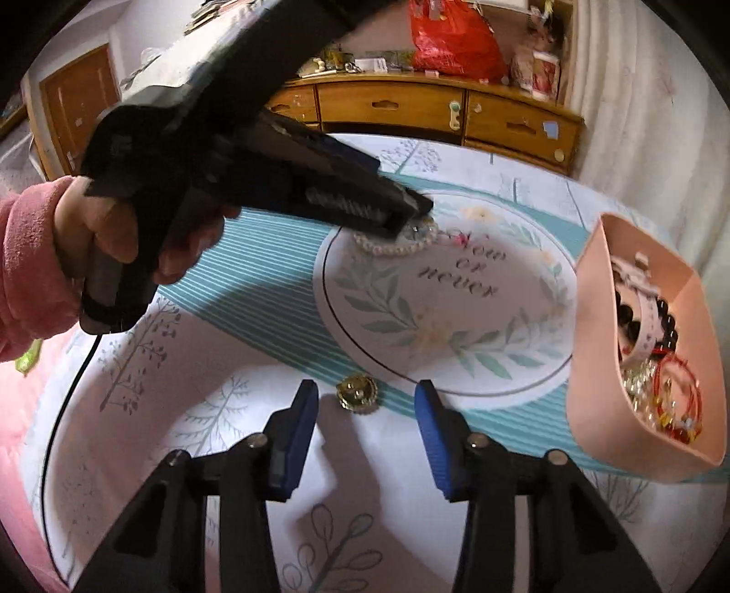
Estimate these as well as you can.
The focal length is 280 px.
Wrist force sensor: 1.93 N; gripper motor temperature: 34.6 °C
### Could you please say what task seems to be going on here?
Picking up or sorting jewelry

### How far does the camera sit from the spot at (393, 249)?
190mm.

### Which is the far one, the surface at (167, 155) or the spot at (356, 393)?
The spot at (356, 393).

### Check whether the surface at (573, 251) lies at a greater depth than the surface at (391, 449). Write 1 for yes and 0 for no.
1

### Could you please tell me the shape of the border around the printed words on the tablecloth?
The border is a rounded oval.

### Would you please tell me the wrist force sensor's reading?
1.93 N

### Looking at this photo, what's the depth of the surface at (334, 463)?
111mm.

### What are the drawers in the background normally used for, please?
Storing things

